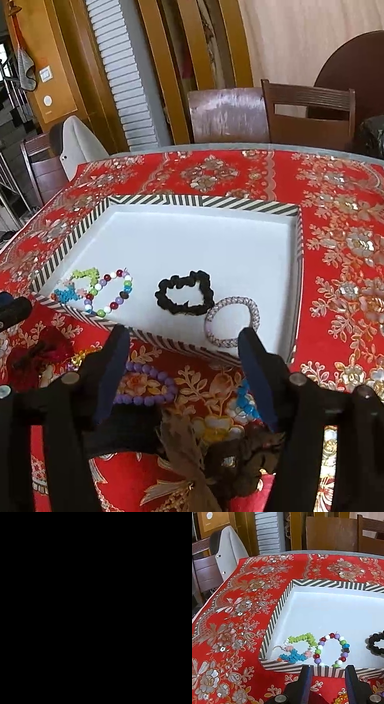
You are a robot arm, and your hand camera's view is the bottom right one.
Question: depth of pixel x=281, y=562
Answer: ~58.8 cm

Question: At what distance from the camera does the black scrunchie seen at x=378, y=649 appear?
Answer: ~21.5 cm

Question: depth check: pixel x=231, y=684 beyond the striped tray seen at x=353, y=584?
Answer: no

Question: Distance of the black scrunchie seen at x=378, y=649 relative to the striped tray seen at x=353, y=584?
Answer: ~17.8 cm

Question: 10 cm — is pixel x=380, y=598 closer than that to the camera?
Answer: no

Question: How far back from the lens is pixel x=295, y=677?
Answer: ~22.0 cm

